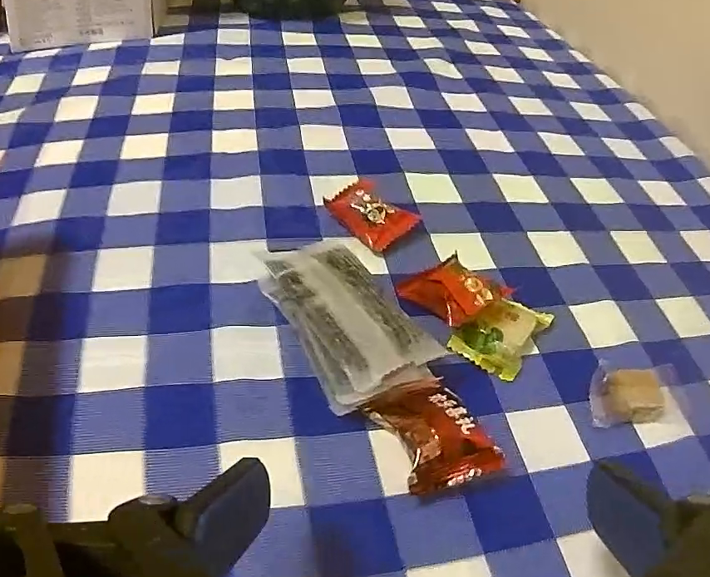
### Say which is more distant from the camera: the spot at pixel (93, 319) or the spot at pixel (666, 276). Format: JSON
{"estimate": "spot at pixel (666, 276)"}

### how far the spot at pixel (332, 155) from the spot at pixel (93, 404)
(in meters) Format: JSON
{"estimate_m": 0.206}

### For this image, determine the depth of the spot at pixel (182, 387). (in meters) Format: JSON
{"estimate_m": 0.230}

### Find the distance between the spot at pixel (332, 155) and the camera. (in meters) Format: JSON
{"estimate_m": 0.362}

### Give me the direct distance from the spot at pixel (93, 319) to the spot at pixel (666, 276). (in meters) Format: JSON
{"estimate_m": 0.292}

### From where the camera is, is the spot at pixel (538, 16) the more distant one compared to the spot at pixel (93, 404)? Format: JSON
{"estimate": true}

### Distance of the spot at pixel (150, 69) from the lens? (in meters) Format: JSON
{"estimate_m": 0.427}

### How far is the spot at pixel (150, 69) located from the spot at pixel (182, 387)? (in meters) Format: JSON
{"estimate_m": 0.294}

